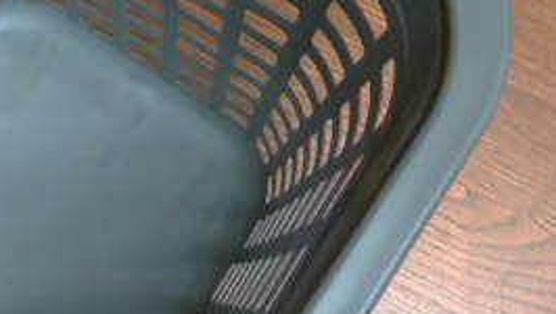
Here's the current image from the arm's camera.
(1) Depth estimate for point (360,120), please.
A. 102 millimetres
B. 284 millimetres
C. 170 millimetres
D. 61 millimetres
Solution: B
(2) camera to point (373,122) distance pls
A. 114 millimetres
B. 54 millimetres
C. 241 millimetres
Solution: C
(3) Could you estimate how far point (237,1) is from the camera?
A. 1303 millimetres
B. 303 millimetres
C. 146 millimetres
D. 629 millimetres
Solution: B
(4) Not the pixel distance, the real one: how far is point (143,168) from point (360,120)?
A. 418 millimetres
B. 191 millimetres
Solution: B
